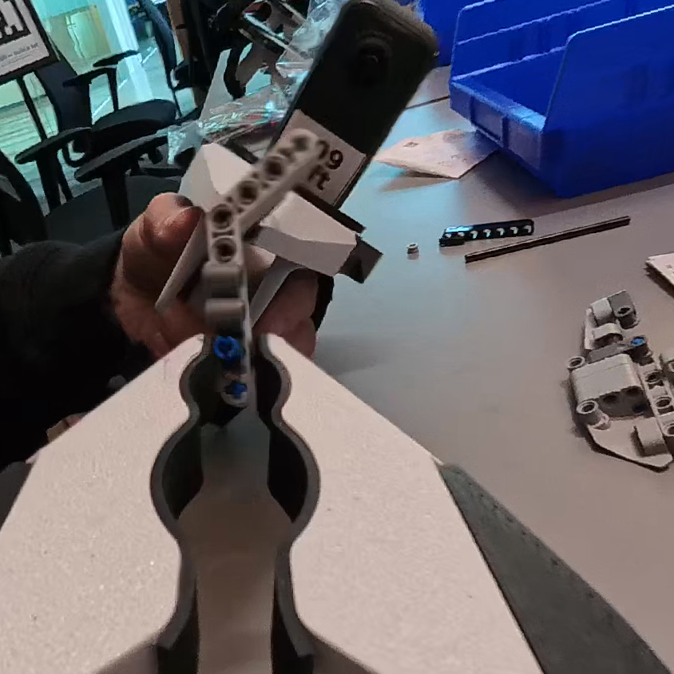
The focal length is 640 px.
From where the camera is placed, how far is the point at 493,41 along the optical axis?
1.982 feet

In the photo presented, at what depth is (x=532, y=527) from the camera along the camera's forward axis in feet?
0.775

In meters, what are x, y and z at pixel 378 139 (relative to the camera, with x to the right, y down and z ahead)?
(0.014, -0.087, 0.307)

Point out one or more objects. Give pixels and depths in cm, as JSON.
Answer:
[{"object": "grey table", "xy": [607, 526], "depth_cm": 23.2}, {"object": "grey sub-assembly", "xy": [656, 386], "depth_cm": 27.7}, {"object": "small grey bush", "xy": [412, 249], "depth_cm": 44.9}, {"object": "light grey angled beam", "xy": [236, 228], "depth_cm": 14.9}, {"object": "black axle", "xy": [548, 239], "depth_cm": 42.3}, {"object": "black beam", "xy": [485, 230], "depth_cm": 44.6}]

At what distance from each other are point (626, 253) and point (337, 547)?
35.8 centimetres

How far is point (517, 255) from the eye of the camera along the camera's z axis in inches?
16.55

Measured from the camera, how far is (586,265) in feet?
1.288

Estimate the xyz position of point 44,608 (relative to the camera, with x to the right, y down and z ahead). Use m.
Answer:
(-0.033, 0.031, 0.065)

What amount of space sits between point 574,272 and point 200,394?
12.22 inches

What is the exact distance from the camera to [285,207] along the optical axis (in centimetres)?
18.8

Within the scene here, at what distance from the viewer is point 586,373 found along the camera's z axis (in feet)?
0.945

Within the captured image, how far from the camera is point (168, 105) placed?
279.2 cm

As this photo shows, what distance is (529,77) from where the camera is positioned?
61.8 cm
